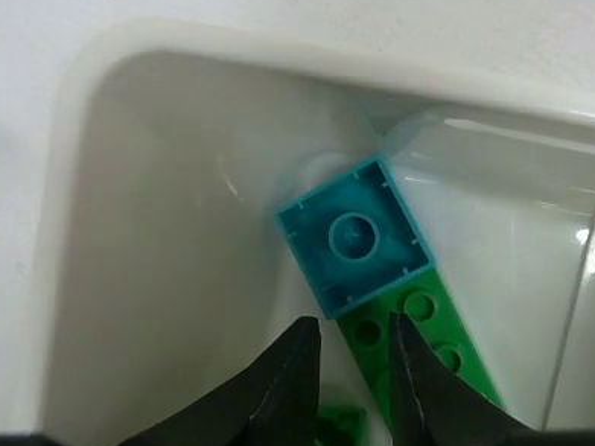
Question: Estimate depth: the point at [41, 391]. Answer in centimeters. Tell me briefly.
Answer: The point at [41, 391] appears at a camera distance of 10.0 cm.

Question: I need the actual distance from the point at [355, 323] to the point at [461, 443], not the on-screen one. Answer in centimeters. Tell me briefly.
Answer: The real-world distance between the point at [355, 323] and the point at [461, 443] is approximately 9.1 cm.

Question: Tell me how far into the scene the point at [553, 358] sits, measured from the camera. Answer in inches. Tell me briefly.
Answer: From the viewpoint of this photo, the point at [553, 358] is 6.4 in away.

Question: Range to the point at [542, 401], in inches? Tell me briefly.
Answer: The point at [542, 401] has a depth from the camera of 6.5 in.

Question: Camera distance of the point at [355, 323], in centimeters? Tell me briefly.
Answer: The range from the camera to the point at [355, 323] is 15.9 cm.

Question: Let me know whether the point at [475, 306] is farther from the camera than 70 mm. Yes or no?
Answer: Yes.

